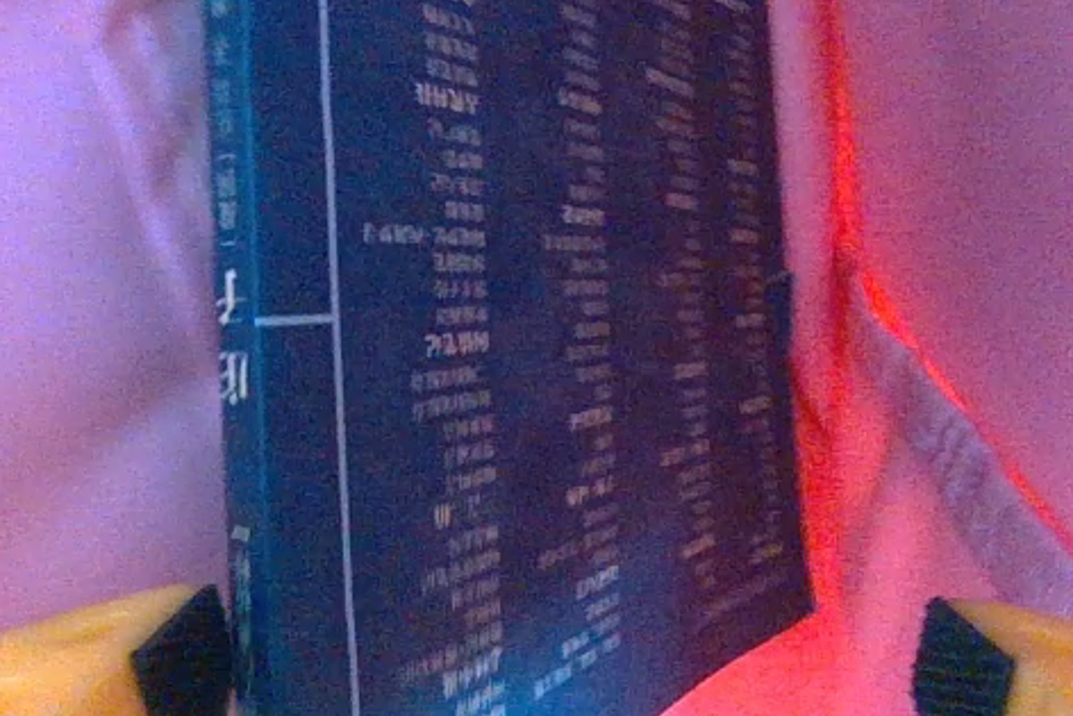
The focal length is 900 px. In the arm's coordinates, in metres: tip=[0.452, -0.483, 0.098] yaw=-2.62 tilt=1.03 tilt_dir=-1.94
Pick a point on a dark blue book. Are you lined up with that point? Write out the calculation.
Dark blue book: pixel (508, 435)
Going straight down, the gripper lands at: (404, 605)
Error right in the image ≈ 0.022 m
Error up in the image ≈ 0.021 m
Image right, in the arm's axes = (cos(yaw), sin(yaw)) = (cos(-2.62), sin(-2.62)) = (-0.867, -0.498)
Image up, in the arm's axes = (-sin(yaw), cos(yaw)) = (0.498, -0.867)
Move = error right * image right + error up * image up = 0.022 * (-0.867, -0.498) + 0.021 * (0.498, -0.867) = (-0.009, -0.029) m
Goal = tip + move = (0.452, -0.483) + (-0.009, -0.029) = (0.443, -0.512) m
Distance to move = sqrt((-0.009)^2 + (-0.029)^2) = 0.030 m
Lined up (within 0.02 m)? 0.030 >= 0.02, so no
